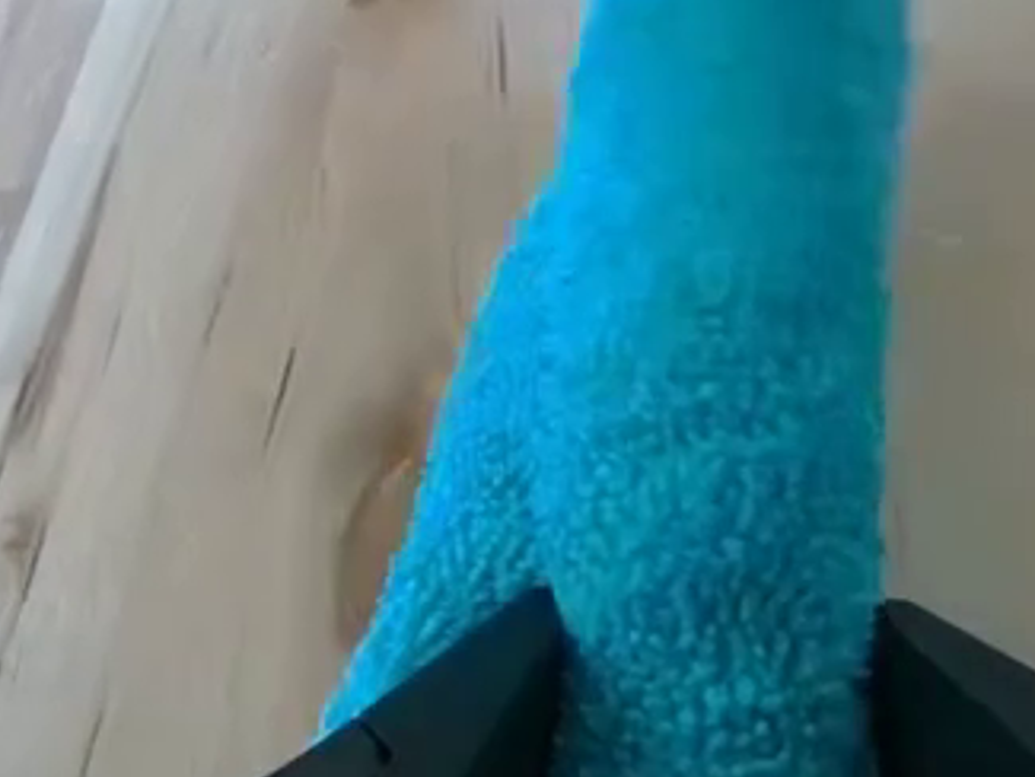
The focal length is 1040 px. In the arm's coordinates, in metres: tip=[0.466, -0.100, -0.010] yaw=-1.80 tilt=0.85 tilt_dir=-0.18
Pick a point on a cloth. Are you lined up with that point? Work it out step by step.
Cloth: pixel (695, 495)
Going straight down, the gripper lands at: (734, 649)
Gap right in the picture: about -0.004 m
Gap up in the picture: about 0.011 m
Picture right, in the arm's axes = (cos(yaw), sin(yaw)) = (cos(-1.80), sin(-1.80)) = (-0.227, -0.974)
Picture up, in the arm's axes = (-sin(yaw), cos(yaw)) = (0.974, -0.227)
Move = gap right * picture right + gap up * picture up = -0.004 * (-0.227, -0.974) + 0.011 * (0.974, -0.227) = (0.012, 0.001) m
Target = tip + move = (0.466, -0.100) + (0.012, 0.001) = (0.478, -0.099) m
Distance to move = sqrt(0.012^2 + 0.001^2) = 0.012 m
Lined up (within 0.02 m)? 0.012 < 0.02, so yes
